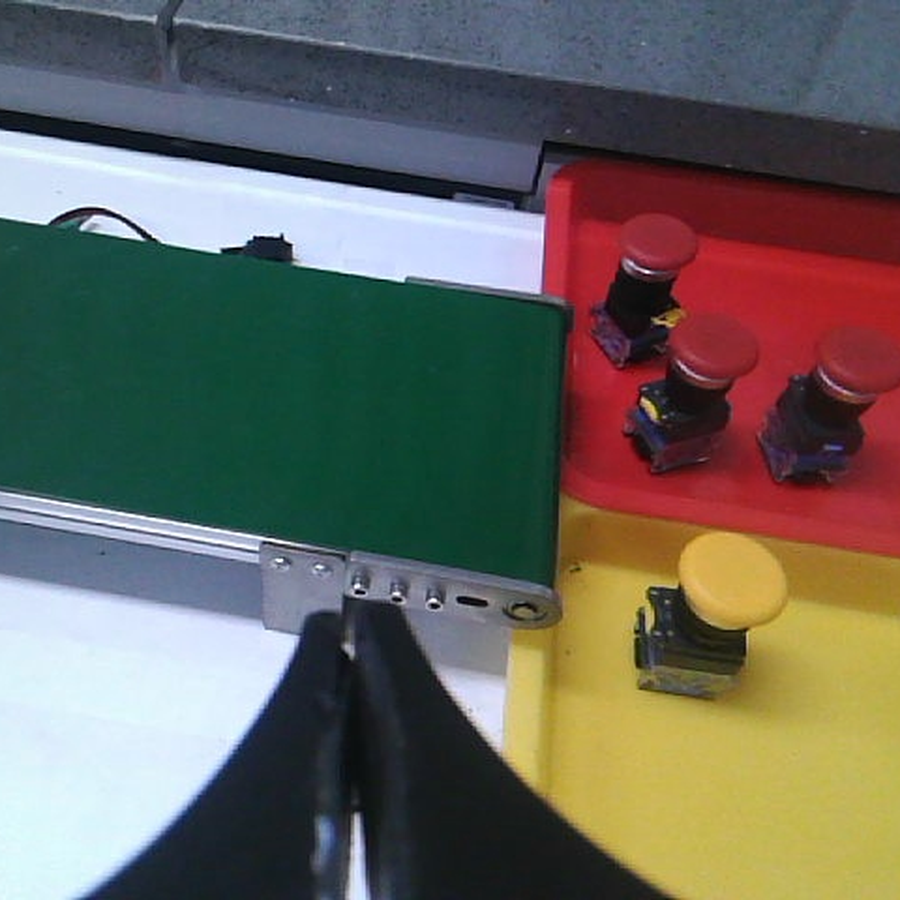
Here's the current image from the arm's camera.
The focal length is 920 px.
Determine the lateral and vertical displacement of the end effector required to align it with the yellow tray @ column 801, row 769 in the gripper's own frame. 17.6 cm to the right and 18.4 cm down
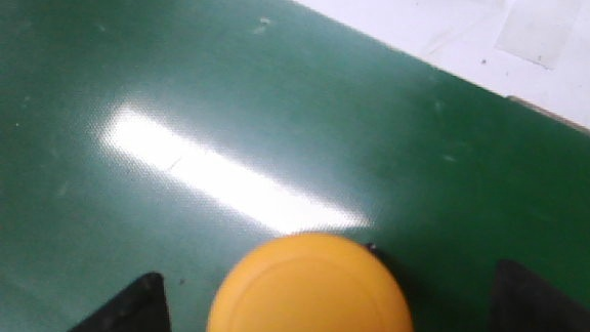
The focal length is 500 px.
Determine the lateral and vertical displacement of the end effector required to align it with the yellow button in the gripper's own frame. 0.6 cm to the left and 0.2 cm down
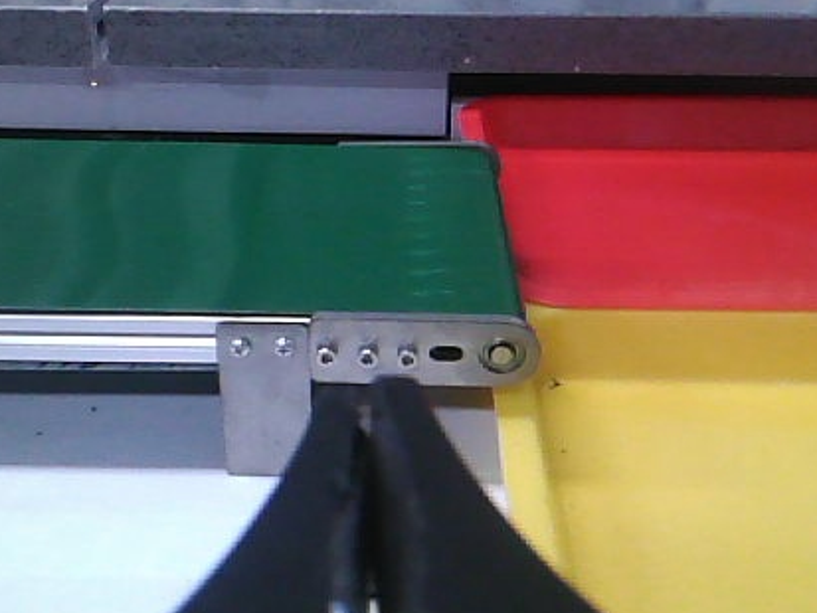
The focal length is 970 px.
Determine the lateral and vertical displacement of the end effector required to align it with the yellow tray @ column 762, row 493 in the gripper's own frame. 14.2 cm to the right and 15.6 cm down
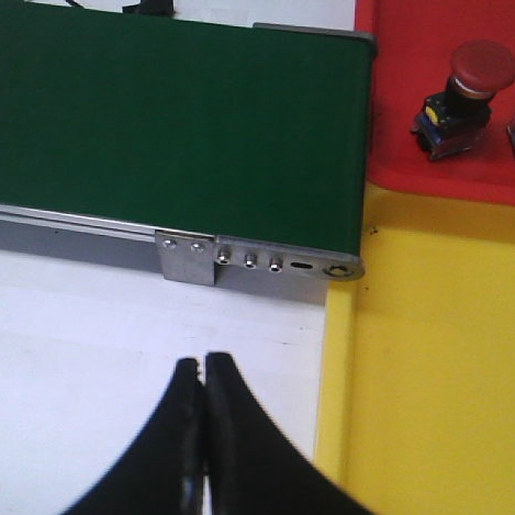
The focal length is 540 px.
Determine the lateral and vertical displacement of the end effector required to align it with the red button @ column 480, row 65 in the gripper's own frame. 15.7 cm to the right and 6.1 cm up
